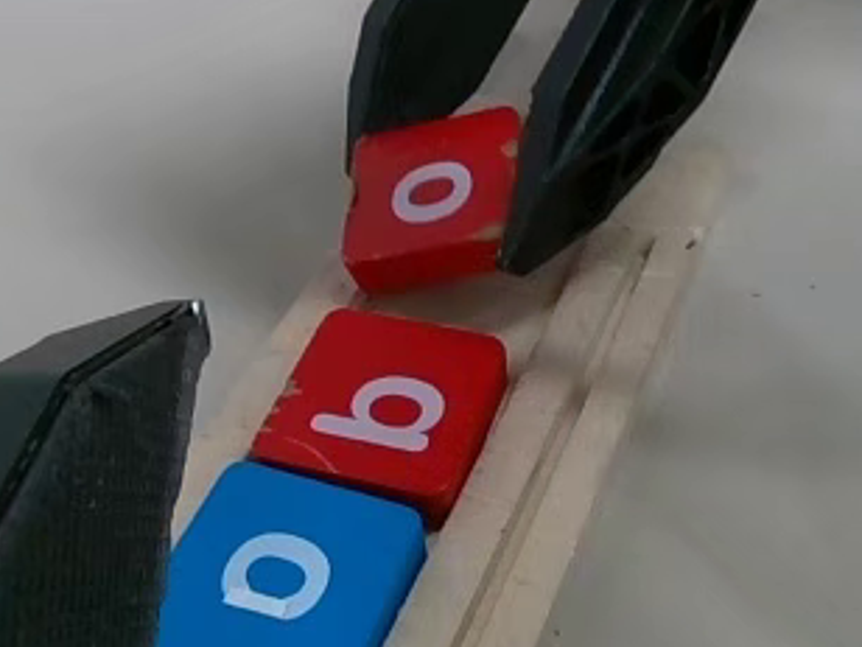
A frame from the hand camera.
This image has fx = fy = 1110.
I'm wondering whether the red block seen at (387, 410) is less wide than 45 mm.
Yep
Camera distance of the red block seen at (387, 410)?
16.2 cm
